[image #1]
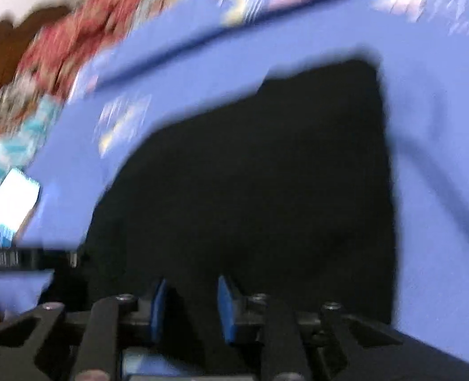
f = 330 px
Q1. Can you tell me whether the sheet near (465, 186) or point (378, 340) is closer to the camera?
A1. point (378, 340)

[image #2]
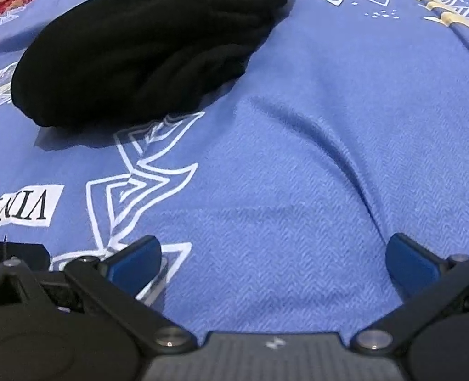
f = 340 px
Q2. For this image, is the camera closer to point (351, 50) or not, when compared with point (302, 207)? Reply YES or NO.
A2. NO.

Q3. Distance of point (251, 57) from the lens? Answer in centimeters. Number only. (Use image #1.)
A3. 33.9

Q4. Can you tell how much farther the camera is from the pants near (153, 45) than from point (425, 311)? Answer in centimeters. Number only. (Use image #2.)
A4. 15.9

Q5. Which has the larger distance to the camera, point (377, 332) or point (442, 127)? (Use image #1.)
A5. point (442, 127)

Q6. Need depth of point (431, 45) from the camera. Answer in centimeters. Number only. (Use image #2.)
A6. 21.1

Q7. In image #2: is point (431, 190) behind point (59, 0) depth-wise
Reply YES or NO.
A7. NO.

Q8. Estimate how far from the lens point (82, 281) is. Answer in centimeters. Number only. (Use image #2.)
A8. 7.8

